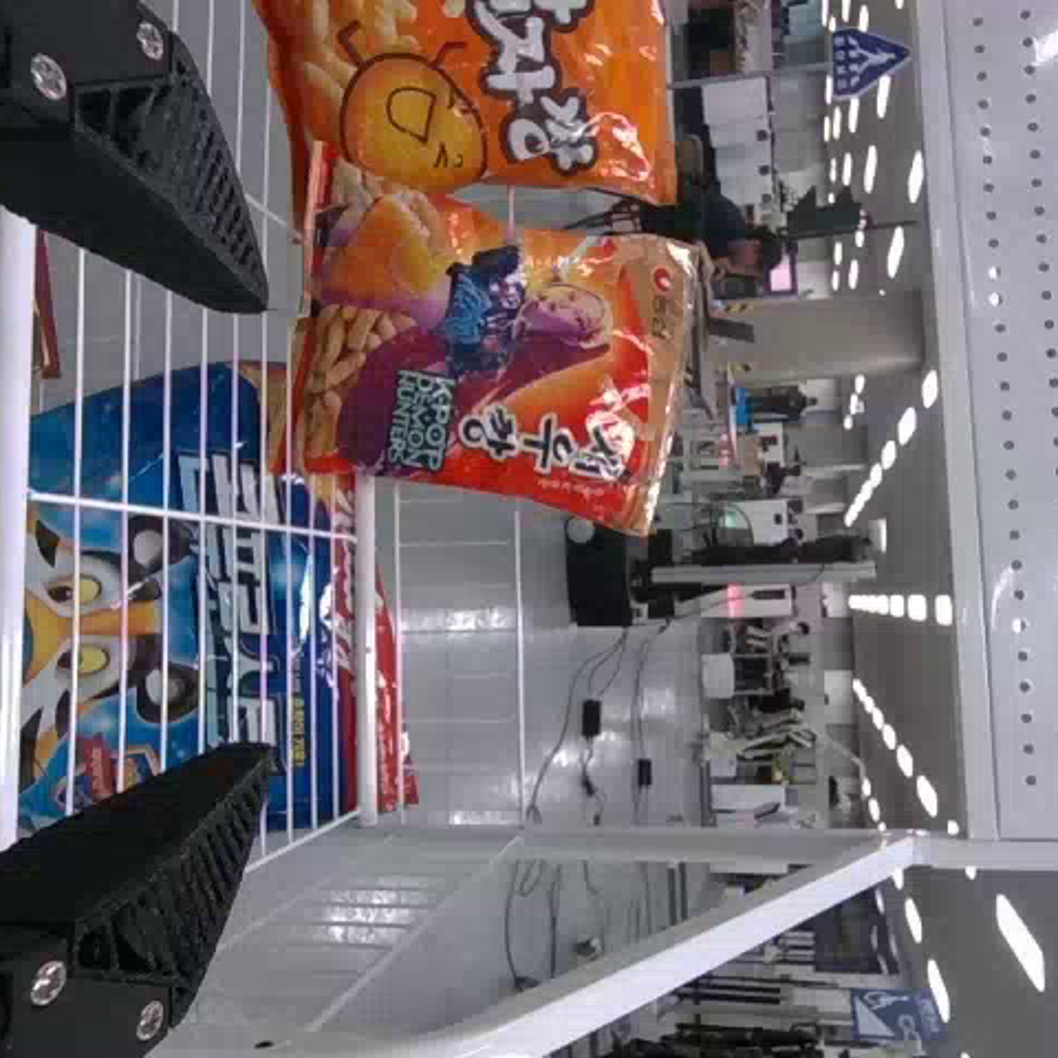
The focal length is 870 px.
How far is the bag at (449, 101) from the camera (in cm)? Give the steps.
True size ≈ 21.1 cm
Edges: (283, 101), (666, 101)
Size in pixels = 666 - 283 = 383 px
Distance = focal length * true size / size in pixels = 870 * 21.1 / 383 = 47.9 cm
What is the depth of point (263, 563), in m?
0.482
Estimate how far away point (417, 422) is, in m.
0.453
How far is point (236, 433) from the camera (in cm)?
47.2
